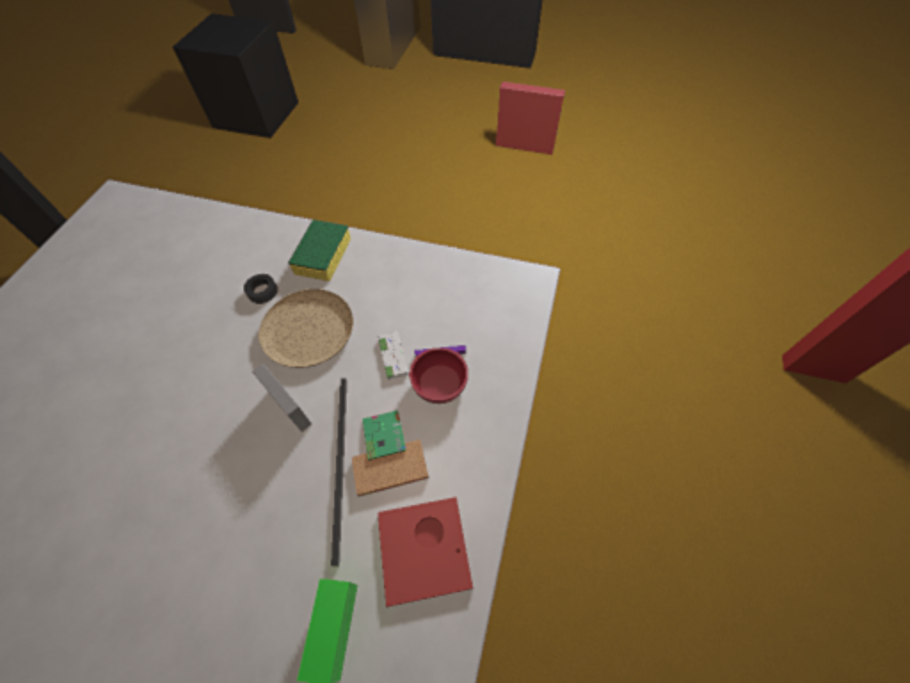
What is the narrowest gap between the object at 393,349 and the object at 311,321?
4.3 centimeters
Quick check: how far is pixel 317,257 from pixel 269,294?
10.5 centimeters
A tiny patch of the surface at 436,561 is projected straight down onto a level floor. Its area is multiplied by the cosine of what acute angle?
0 degrees
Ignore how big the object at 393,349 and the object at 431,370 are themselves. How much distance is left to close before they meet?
1.3 centimeters
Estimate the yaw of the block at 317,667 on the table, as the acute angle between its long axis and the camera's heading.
7 degrees
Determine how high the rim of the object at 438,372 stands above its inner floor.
3.3 centimeters
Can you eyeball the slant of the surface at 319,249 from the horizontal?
0 degrees
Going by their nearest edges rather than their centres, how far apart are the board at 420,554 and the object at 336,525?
4.9 centimeters
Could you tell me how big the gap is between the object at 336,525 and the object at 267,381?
4.0 centimeters
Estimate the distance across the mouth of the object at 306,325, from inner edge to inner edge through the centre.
15.2 centimeters
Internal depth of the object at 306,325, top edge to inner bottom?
1.5 centimeters
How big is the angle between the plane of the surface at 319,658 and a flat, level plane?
0 degrees
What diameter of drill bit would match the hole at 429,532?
3.8 centimeters
